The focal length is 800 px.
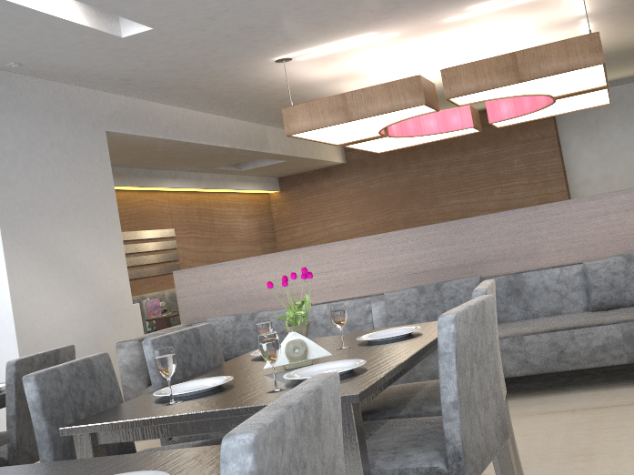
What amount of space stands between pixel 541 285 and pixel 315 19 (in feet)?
7.52

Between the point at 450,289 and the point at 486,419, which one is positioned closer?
the point at 486,419

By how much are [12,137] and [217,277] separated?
65.0 inches

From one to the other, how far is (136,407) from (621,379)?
302 centimetres

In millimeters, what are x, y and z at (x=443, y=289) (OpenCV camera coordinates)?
(774, 319, 4902)

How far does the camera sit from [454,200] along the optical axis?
36.2 ft

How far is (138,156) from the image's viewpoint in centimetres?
782

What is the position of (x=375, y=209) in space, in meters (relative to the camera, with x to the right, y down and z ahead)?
(0.83, -0.40, 11.45)

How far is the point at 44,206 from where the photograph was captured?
5.55m

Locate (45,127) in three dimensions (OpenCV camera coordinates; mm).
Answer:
(-1890, -767, 5684)

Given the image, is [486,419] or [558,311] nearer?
[486,419]

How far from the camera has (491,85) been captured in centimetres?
567

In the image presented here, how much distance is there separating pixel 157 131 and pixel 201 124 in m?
0.81

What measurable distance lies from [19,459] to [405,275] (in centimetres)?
290

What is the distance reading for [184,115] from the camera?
7.50m

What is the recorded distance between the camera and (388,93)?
19.5ft

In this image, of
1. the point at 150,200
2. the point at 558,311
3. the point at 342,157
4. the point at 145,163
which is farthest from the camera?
the point at 342,157

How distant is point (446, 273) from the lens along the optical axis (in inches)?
203

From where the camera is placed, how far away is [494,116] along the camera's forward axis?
24.9ft

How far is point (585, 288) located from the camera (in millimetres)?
4672

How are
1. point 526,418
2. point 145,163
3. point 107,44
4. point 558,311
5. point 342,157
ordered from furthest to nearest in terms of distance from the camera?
point 342,157
point 145,163
point 107,44
point 558,311
point 526,418

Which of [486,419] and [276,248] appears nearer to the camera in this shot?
[486,419]

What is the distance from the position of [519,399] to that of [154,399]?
2.58m
